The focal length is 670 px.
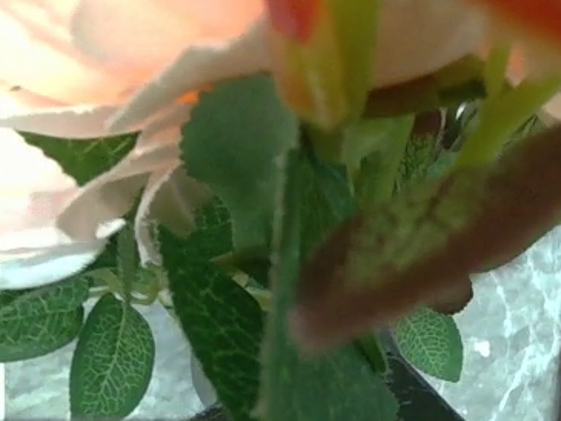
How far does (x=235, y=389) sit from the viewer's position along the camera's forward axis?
0.087 metres

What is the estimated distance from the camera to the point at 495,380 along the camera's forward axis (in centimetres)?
46.8

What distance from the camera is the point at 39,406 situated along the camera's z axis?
0.443 meters

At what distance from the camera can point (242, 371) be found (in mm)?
88

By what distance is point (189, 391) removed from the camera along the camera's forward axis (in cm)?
45.1

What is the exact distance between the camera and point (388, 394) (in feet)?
0.289
